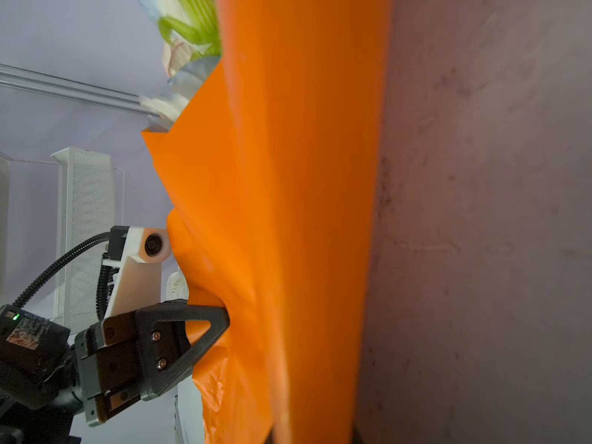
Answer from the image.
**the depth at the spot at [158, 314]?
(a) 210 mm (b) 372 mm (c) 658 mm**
(a)

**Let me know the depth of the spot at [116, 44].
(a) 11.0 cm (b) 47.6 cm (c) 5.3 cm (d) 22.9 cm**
(b)

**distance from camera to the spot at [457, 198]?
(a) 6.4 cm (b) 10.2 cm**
(a)

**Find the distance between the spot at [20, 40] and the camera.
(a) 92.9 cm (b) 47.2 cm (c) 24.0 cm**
(b)

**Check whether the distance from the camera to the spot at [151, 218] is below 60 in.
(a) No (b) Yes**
(b)

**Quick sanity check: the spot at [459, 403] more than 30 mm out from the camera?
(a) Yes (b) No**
(a)

